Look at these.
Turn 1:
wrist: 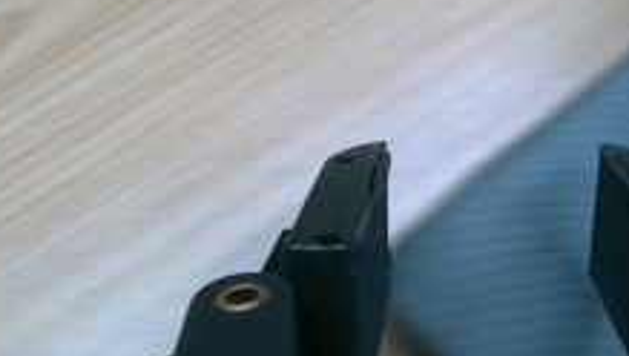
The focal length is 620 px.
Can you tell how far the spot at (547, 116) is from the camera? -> The camera is 13.2cm from the spot at (547, 116).
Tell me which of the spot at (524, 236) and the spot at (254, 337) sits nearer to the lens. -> The spot at (254, 337) is closer to the camera.
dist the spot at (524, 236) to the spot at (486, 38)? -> Close to 5.7cm.
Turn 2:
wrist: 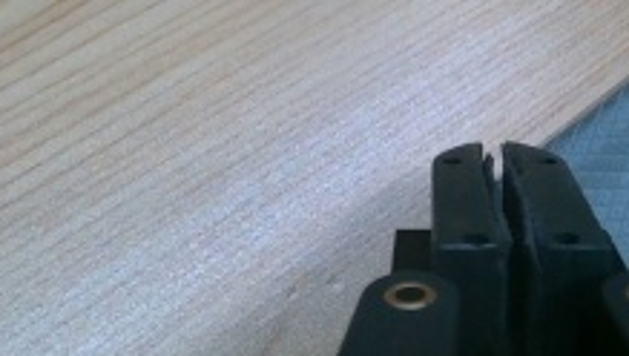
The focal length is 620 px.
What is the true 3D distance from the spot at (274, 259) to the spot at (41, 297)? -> I'd say 3.7cm.
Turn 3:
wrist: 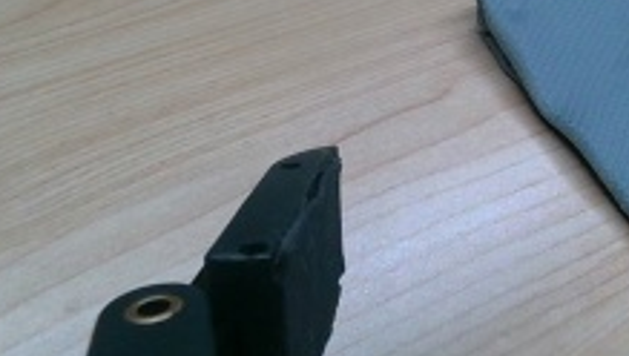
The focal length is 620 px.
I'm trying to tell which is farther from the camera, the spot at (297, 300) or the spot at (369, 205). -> It would be the spot at (369, 205).
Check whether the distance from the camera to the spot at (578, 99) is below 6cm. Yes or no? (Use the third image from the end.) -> No
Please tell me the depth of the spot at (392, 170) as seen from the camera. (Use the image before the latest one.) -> 11.7cm or so.
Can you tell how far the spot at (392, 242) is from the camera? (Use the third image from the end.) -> Roughly 11.9cm from the viewpoint.
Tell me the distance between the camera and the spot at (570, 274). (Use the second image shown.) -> 6.8cm from the camera.
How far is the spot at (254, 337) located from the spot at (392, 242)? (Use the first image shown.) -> Around 6.0cm.
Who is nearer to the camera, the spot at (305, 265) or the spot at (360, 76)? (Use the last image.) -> It's the spot at (305, 265).
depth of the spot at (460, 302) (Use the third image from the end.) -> The spot at (460, 302) sits about 11.3cm away.
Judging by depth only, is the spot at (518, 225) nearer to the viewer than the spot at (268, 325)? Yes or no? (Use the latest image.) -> No
